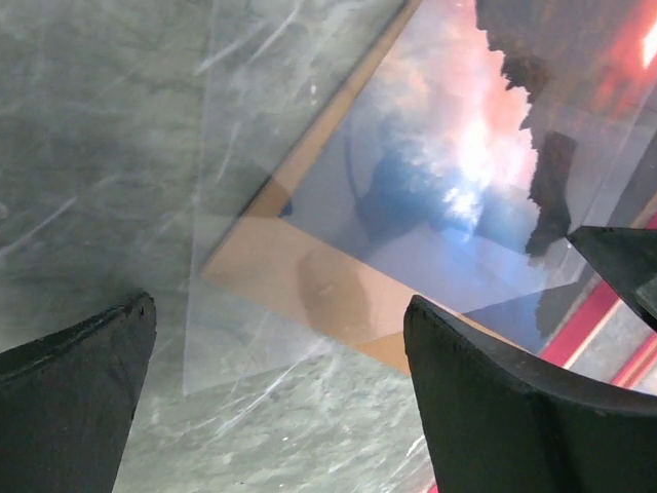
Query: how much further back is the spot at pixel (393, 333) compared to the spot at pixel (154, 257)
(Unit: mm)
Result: The spot at pixel (393, 333) sits 103 millimeters further back.
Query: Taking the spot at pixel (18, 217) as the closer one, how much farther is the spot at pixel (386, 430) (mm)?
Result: 192 millimeters more distance.
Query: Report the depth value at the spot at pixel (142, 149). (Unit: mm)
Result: Estimated at 121 millimeters.
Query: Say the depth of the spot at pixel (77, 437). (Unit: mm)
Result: It's about 92 millimeters away.
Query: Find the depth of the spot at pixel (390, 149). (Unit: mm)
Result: 172 millimeters from the camera.
